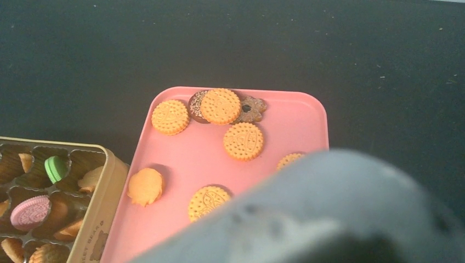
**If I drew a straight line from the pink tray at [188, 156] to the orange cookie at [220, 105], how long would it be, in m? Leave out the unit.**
0.071

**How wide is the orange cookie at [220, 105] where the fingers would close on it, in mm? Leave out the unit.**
47

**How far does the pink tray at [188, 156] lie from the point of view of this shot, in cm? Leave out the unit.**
28.0

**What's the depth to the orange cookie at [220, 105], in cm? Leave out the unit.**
27.9

